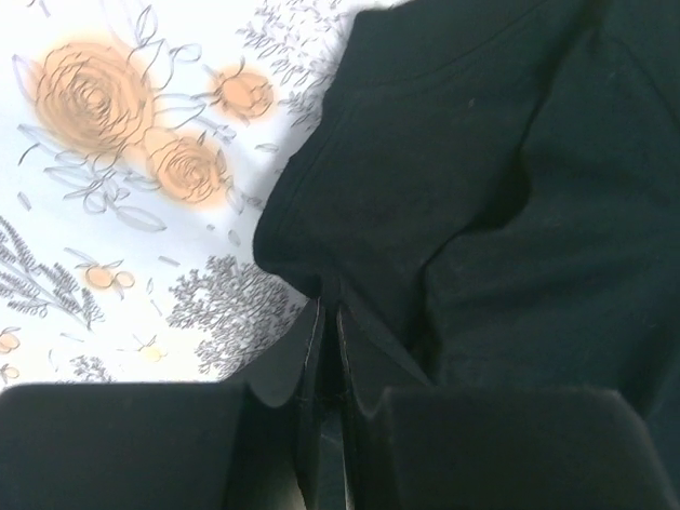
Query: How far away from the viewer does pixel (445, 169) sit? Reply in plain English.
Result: I'd estimate 15.9cm.
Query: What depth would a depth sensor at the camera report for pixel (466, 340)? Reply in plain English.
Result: I'd estimate 20.0cm.
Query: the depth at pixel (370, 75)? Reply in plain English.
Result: It's about 15.8cm away.
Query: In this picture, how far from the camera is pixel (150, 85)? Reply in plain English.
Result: Pixel (150, 85) sits about 15.8cm away.
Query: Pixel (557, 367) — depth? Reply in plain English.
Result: It's roughly 22.0cm from the lens.
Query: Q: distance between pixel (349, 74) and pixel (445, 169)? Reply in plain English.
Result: It's about 5.0cm.
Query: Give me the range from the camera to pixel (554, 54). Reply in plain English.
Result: About 15.0cm from the camera.
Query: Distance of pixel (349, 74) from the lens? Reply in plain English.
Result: Its depth is about 15.8cm.
